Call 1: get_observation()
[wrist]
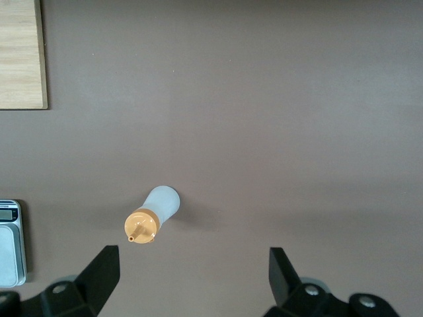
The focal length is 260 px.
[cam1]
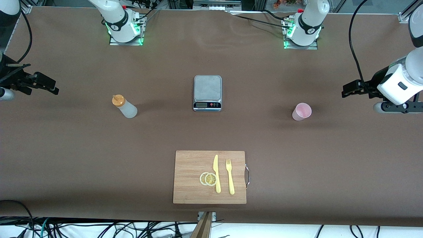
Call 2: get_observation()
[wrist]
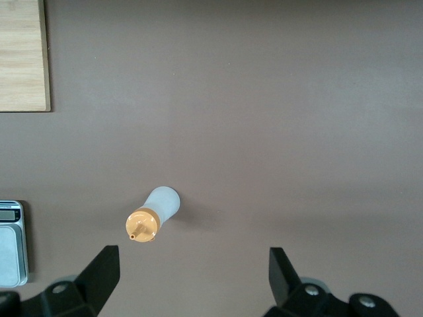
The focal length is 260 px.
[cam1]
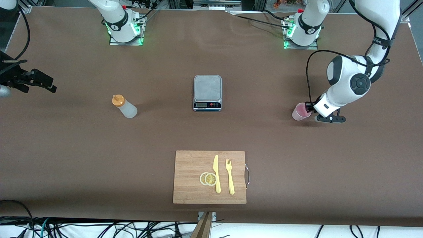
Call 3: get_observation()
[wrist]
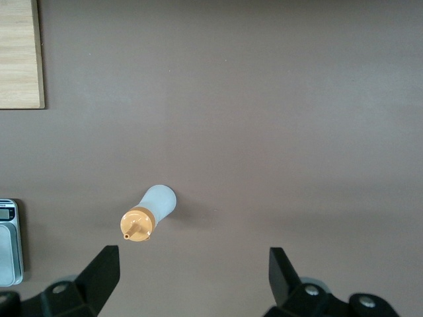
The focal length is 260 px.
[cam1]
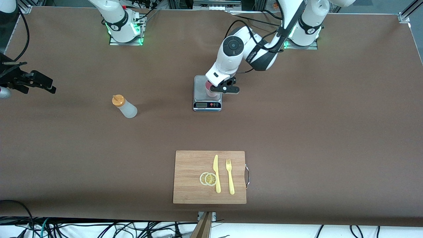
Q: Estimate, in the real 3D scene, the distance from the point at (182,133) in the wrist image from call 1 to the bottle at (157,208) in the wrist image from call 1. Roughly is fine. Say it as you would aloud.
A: Eighteen centimetres.
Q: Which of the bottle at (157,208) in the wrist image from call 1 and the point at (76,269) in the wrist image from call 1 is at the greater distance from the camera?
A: The point at (76,269) in the wrist image from call 1.
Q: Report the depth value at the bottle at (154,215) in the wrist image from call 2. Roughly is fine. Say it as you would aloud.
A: Forty-two centimetres.
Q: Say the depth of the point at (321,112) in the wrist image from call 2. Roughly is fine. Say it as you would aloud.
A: Fifty-three centimetres.
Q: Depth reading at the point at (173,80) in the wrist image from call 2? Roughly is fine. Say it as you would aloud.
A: Fifty-four centimetres.
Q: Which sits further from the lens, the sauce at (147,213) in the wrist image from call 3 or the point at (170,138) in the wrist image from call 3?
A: The point at (170,138) in the wrist image from call 3.
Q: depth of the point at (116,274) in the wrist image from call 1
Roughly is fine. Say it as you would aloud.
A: Fifteen centimetres.
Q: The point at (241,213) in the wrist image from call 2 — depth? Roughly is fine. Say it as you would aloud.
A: Fifty-six centimetres.
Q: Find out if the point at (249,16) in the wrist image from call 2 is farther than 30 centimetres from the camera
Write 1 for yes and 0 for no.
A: 1
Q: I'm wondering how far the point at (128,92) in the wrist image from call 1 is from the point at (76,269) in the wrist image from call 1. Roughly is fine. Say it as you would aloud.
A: Forty-three centimetres.
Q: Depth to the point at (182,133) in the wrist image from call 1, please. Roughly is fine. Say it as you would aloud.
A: Fifty-four centimetres.
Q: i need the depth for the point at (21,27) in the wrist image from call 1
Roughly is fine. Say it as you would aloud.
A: Fifty-two centimetres.
